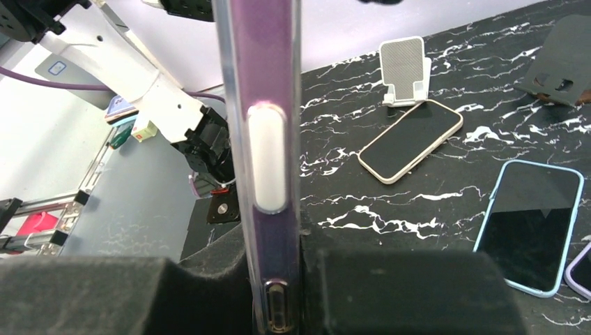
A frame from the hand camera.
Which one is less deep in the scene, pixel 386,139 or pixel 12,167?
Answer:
pixel 386,139
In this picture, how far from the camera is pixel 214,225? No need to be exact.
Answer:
approximately 0.53 metres
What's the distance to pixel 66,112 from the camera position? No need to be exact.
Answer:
approximately 2.03 metres
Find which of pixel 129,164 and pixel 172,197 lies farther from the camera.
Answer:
pixel 129,164
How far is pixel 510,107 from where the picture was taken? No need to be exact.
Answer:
approximately 0.42 metres
